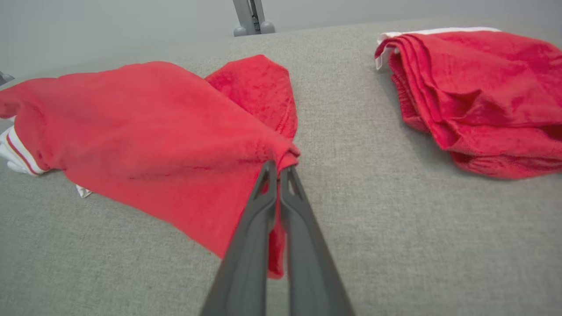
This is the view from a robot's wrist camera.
Checking: how far is the point at x=517, y=115 from my camera right now, in m? Just the number.

0.137

How far from the camera would you say the point at x=361, y=205 is, in m? Just the number.

0.156

Along the viewing direction, how far away is the point at x=408, y=22, in m? Just the number.

0.305

What's the depth of the point at x=110, y=195 in this frame, in m? Just the number.

0.185

How much distance separates the camera from the point at x=351, y=142, in m? Just the number.

0.184

depth from camera for the point at x=142, y=224
(in m) Just the number.

0.174

